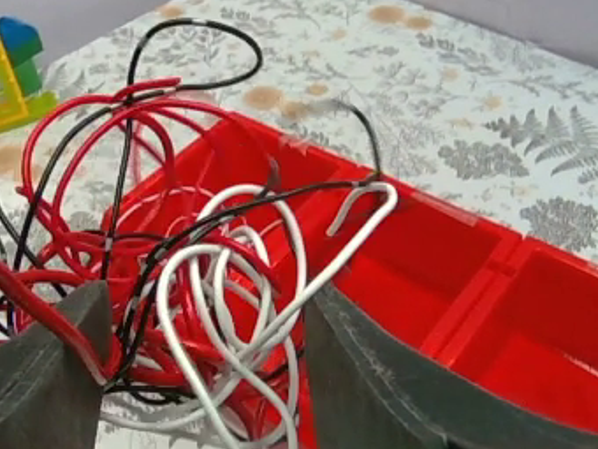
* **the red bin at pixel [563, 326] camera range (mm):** 460
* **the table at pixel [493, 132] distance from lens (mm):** 645
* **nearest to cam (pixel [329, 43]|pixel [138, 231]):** pixel [138, 231]
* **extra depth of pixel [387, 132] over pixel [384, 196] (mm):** 175
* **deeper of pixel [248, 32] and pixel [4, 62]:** pixel [248, 32]
